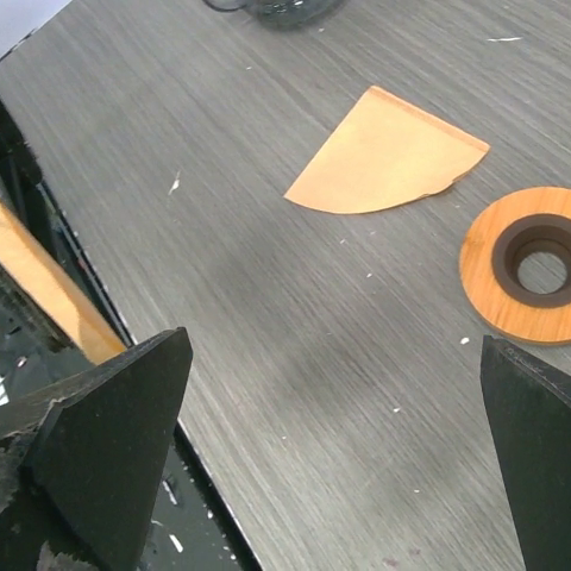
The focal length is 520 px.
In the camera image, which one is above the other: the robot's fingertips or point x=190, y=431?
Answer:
The robot's fingertips.
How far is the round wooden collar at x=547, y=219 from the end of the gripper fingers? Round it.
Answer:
Approx. 22 cm.
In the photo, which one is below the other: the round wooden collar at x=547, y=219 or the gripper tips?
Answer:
The gripper tips.
